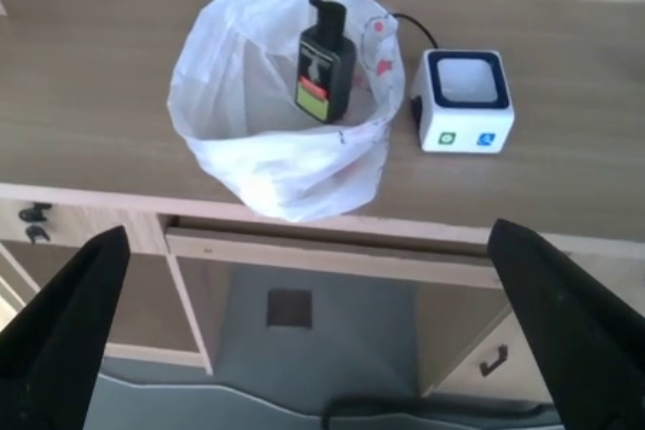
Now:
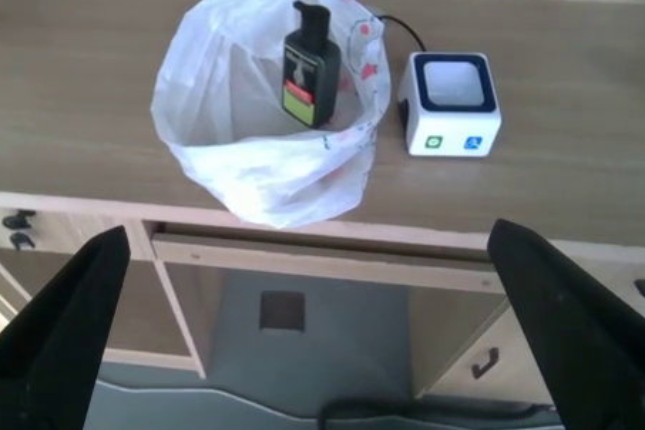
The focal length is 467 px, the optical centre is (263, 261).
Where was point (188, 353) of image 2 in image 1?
[196, 349]
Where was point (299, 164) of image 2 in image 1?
[314, 159]
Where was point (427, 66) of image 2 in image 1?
[441, 63]
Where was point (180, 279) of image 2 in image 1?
[190, 274]
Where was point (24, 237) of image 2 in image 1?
[40, 230]
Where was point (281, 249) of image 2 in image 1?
[293, 244]
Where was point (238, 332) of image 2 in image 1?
[245, 329]
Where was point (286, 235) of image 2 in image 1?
[300, 230]
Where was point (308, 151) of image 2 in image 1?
[323, 146]
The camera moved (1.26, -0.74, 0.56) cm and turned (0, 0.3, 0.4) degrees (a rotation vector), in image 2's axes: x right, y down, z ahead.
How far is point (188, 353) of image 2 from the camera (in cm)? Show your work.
In image 1: (196, 349)
Lens distortion: small
Corrected for the turn = (196, 349) rotated by (0, -0.3, -0.4) degrees = (194, 350)
Parallax in x = 194 − 188 = 6 px, too small to triangulate
Depth by eye ≈ 103.5 cm
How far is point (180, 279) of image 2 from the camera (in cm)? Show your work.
In image 1: (190, 274)
Lens distortion: small
Corrected for the turn = (190, 274) rotated by (0, -0.3, -0.4) degrees = (188, 275)
Parallax in x = 188 − 180 = 8 px, too small to triangulate
Depth by eye ≈ 77.7 cm
